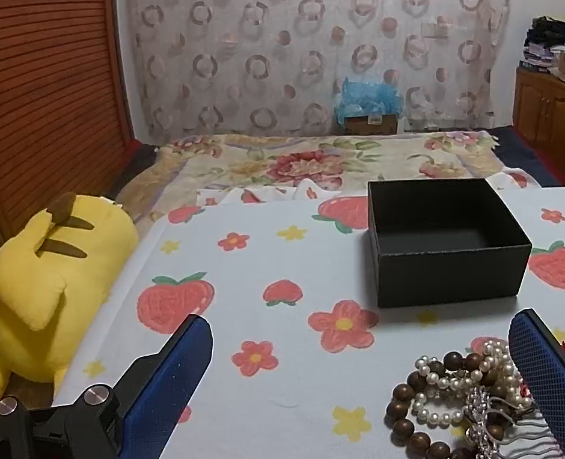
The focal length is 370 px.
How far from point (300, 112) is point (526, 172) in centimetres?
146.3

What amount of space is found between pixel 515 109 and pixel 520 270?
228.7 centimetres

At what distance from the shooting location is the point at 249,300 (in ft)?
1.078

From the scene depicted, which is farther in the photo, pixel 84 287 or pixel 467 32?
pixel 467 32

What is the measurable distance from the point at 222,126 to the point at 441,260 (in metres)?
2.132

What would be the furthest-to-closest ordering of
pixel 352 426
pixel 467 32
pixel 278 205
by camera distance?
pixel 467 32
pixel 278 205
pixel 352 426

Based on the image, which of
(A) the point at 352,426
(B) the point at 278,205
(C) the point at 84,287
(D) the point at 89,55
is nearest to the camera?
(A) the point at 352,426

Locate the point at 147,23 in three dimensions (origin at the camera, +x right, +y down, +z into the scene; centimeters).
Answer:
(-88.7, -121.2, 190.0)

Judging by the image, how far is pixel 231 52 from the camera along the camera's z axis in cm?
198.5

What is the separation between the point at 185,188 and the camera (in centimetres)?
112.6

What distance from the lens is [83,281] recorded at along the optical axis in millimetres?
558

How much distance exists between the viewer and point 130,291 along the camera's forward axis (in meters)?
0.358

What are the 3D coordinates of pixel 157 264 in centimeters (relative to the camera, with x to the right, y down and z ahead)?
(-14.0, 3.9, 39.4)

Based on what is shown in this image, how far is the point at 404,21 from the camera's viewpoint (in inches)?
71.21

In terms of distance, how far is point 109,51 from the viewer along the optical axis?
1101 millimetres

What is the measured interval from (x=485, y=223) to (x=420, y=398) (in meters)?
0.214

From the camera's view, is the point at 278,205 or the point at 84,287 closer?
the point at 278,205

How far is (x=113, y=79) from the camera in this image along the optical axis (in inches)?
45.62

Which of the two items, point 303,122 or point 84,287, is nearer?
point 84,287

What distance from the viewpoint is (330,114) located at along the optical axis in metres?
2.149

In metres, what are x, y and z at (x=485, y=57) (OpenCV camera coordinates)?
(1.184, -1.045, 1.804)

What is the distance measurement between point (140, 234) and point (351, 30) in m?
1.691

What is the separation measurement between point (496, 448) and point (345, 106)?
2086 mm
